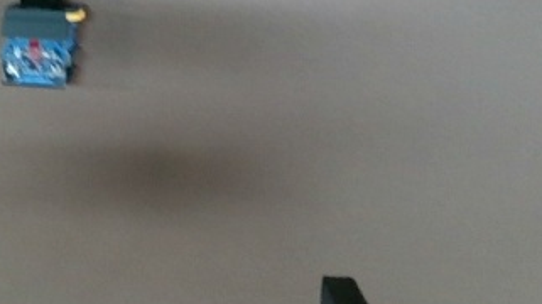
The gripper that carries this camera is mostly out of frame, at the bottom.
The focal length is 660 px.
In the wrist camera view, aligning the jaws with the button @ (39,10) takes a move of 5.7 centimeters to the left and 6.2 centimeters up.
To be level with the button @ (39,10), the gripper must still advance 17.4 centimeters.
